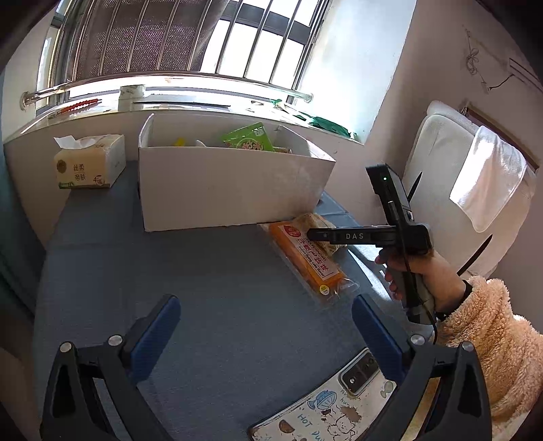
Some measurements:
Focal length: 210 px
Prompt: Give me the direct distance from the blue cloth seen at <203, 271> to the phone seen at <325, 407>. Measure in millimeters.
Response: 197

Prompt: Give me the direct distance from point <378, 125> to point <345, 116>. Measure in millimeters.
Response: 158

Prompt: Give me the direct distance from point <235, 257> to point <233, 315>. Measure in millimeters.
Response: 82

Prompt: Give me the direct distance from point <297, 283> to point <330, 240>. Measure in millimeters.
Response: 70

